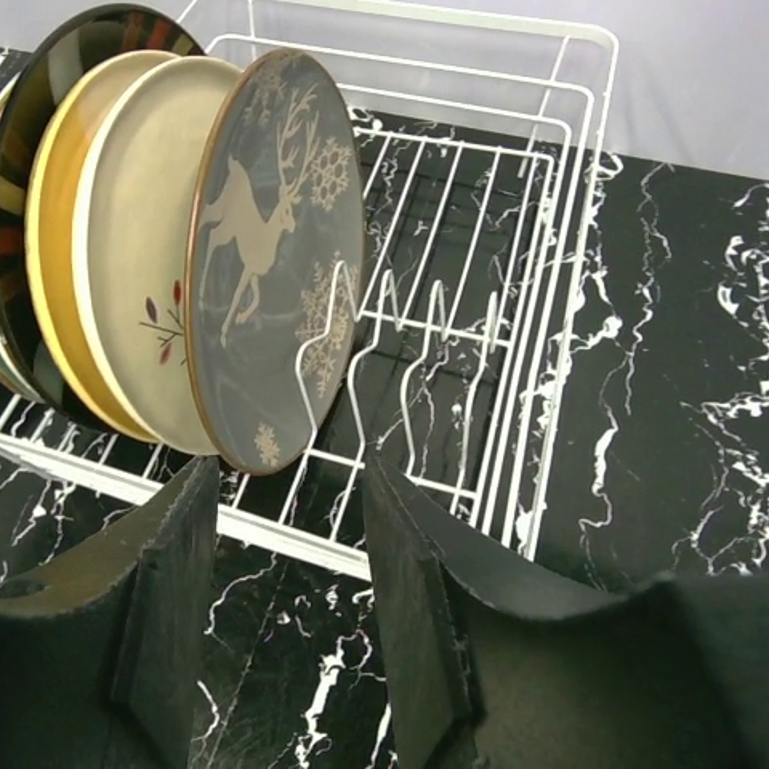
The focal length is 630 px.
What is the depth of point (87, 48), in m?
0.283
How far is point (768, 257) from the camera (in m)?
0.461
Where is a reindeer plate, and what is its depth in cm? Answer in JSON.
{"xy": [277, 207], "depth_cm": 32.8}
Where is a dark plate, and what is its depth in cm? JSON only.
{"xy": [103, 32], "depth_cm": 28.8}
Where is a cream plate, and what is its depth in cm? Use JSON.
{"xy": [135, 199], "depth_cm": 28.4}
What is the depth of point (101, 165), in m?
0.266
